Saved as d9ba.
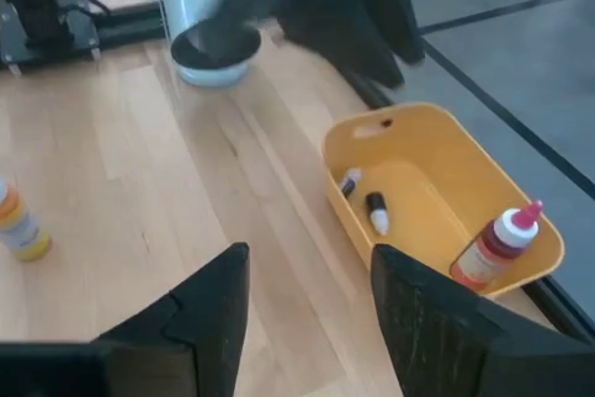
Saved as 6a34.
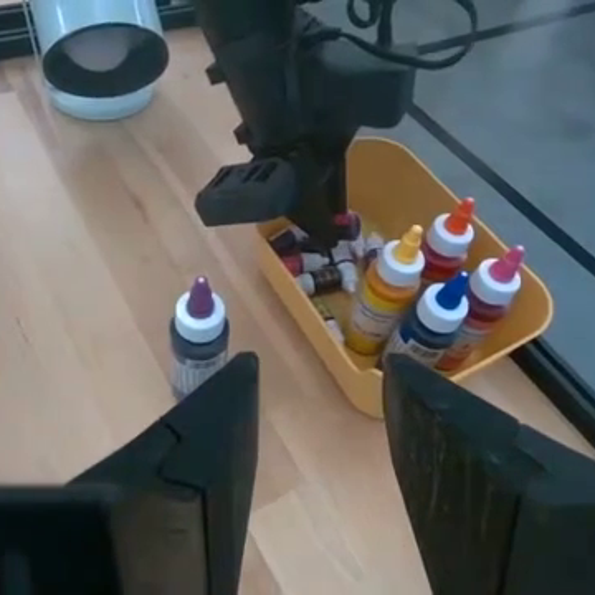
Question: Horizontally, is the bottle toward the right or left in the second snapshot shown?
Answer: Right.

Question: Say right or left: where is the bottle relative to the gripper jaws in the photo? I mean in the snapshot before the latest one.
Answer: Left.

